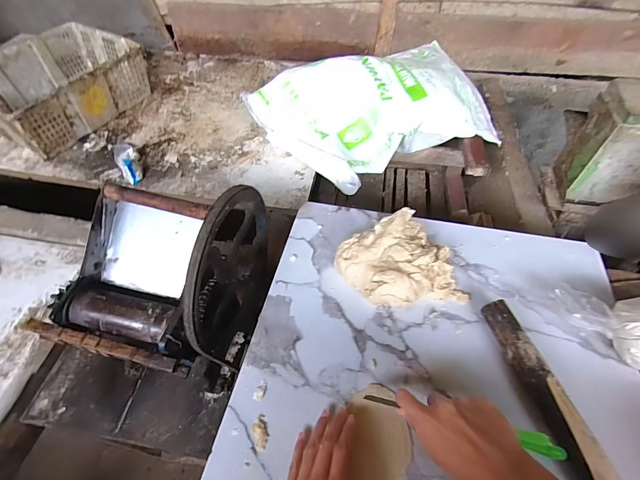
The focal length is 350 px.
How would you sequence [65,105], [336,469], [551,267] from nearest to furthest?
[336,469]
[551,267]
[65,105]

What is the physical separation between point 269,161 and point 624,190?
0.90m

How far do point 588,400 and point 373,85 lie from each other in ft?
2.67

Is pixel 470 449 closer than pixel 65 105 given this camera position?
Yes

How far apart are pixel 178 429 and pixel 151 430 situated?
0.05m

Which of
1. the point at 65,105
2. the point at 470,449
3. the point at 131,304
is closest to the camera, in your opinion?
the point at 470,449

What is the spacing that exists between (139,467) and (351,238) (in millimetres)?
1099

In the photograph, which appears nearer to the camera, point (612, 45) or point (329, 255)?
point (329, 255)

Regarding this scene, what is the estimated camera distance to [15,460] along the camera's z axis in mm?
689

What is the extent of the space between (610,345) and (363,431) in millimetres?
345

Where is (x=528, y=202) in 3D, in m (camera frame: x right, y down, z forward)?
(0.550, -0.098, 0.912)

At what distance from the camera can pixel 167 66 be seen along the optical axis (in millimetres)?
1363

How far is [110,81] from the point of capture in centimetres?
108.7

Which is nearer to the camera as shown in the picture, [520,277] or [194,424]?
[520,277]

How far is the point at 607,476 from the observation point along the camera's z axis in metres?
0.35

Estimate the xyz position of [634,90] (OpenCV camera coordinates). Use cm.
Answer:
(65.0, -30.9, 71.7)

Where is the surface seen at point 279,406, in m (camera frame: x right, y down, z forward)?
(-0.049, 0.202, 0.421)

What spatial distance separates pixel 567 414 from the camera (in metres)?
0.38

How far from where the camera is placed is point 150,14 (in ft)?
4.47

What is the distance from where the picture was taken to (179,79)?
1306 mm

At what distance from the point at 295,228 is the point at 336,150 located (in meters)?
0.41

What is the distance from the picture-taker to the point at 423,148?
106.5 cm

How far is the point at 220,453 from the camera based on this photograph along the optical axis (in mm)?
393
